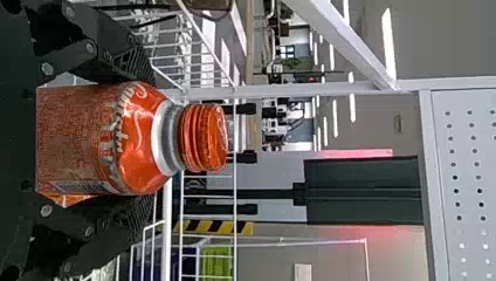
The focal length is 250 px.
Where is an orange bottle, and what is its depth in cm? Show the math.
Location: (140, 137)
Opposite edges: (126, 82), (133, 194)
Span in the image = √((133 − 126)² + (194 − 82)²) = 112 px
Real span ≈ 6.0 cm
Distance from the camera = focal length × real span ÷ span in the image = 250 × 6.0 ÷ 112 = 13.4 cm
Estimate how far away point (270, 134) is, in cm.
867.2
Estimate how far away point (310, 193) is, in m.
1.208
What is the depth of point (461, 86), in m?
0.318
